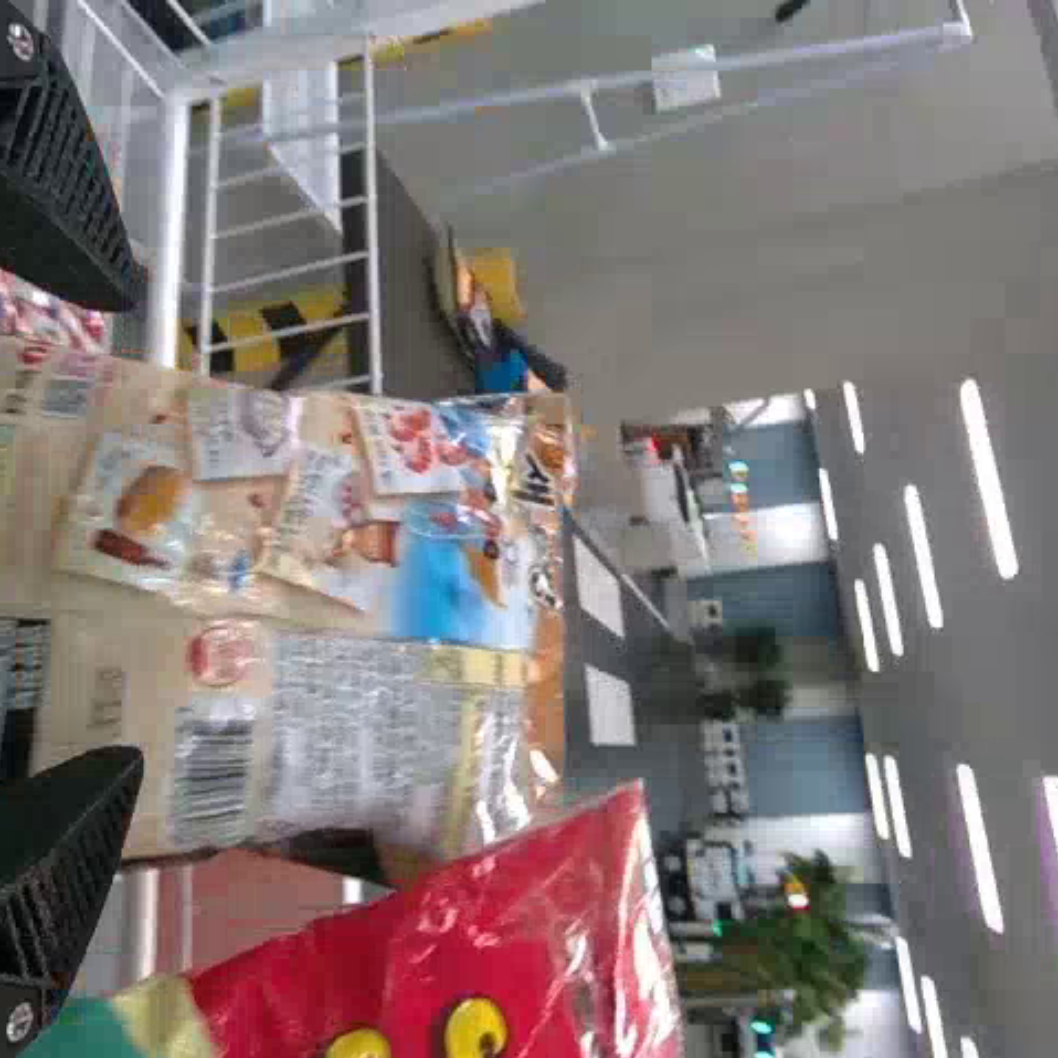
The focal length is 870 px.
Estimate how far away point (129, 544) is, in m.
0.222
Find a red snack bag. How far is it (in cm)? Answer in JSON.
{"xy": [526, 950], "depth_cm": 21.2}
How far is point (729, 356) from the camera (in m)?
1.962
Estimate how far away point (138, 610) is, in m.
0.218
